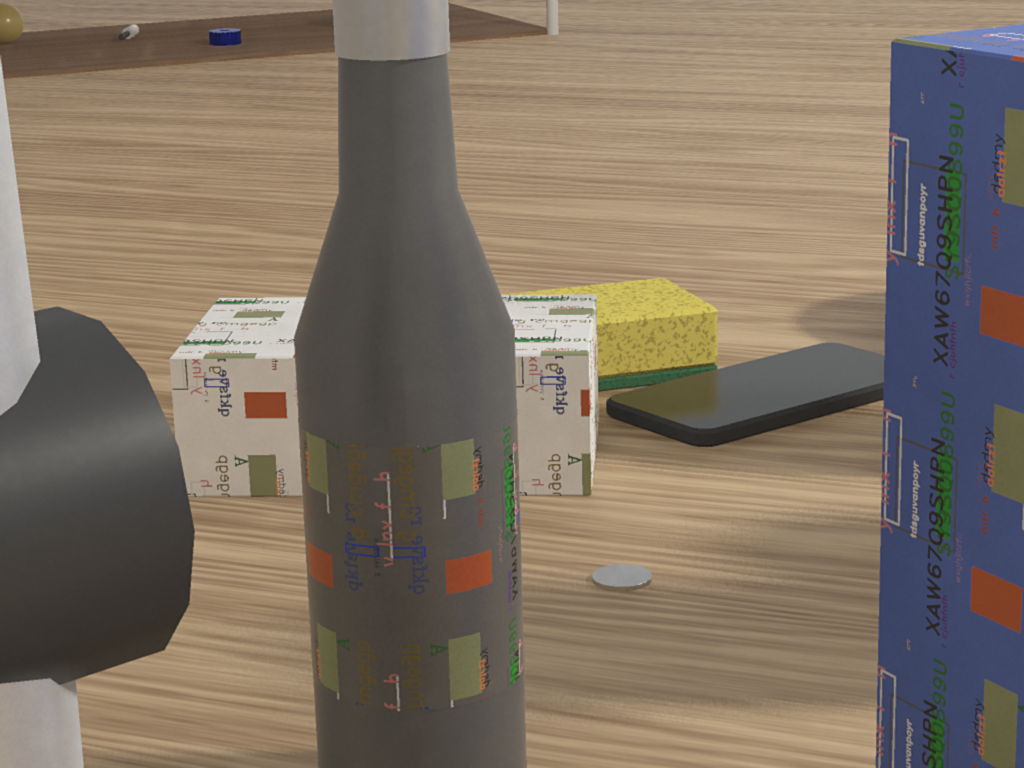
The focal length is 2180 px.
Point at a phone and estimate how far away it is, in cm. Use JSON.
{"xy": [755, 395], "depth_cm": 97.7}
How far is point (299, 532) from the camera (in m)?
0.845
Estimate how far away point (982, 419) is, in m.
0.492
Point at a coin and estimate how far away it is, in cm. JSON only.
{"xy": [622, 577], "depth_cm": 78.5}
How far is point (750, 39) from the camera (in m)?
2.205
